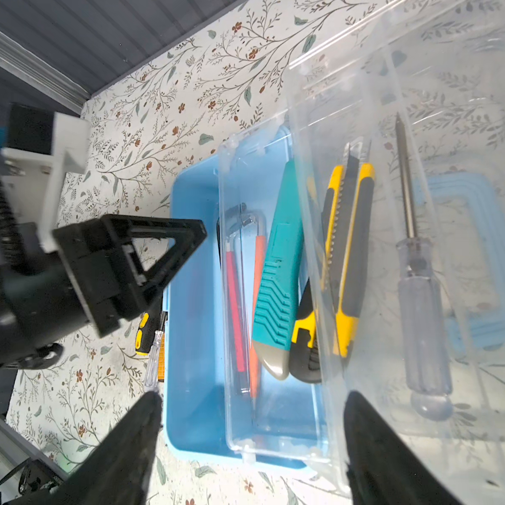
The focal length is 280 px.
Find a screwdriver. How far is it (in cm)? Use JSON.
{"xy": [428, 372], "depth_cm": 12.4}
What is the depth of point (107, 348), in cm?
44.8
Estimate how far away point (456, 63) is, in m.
0.259
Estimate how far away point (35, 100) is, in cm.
69.3
